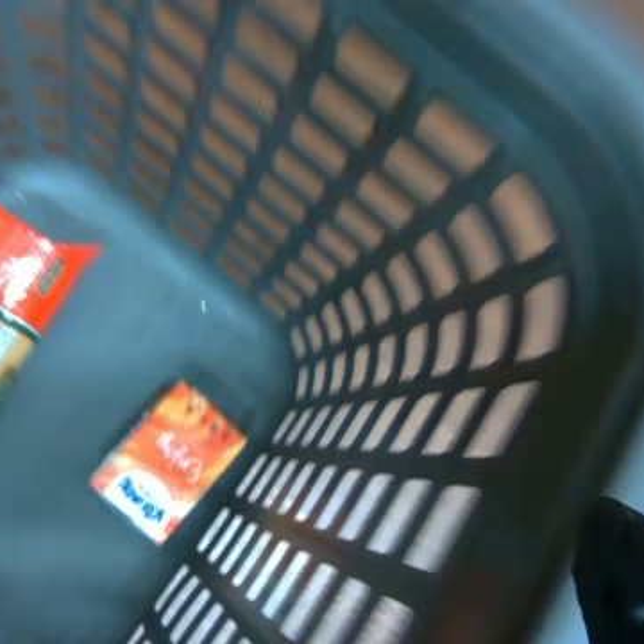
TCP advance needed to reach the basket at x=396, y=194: 152 millimeters.
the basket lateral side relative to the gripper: Right.
